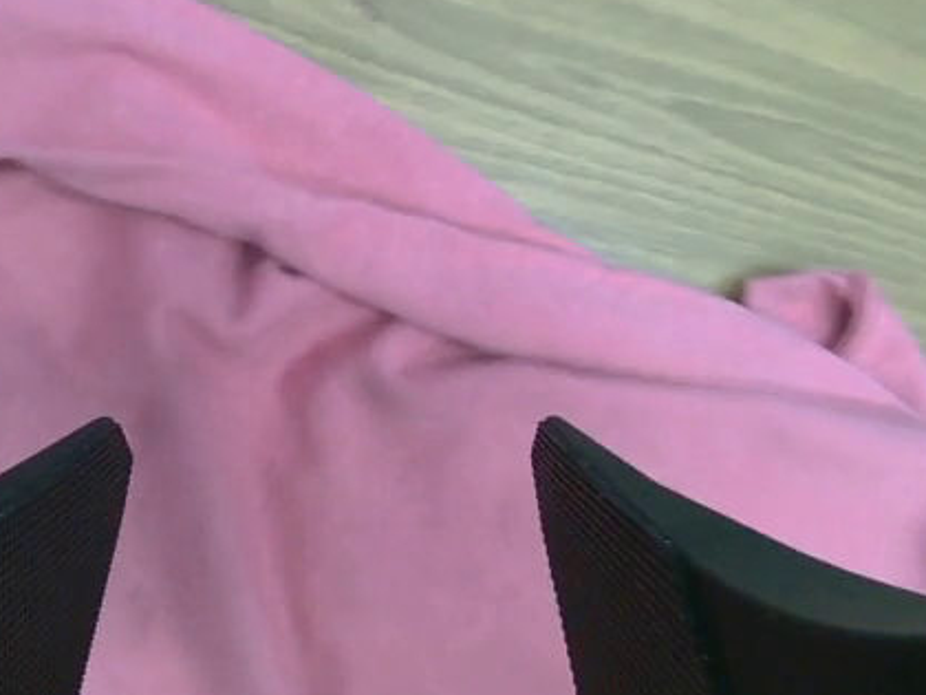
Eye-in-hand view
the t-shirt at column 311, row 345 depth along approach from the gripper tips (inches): 3
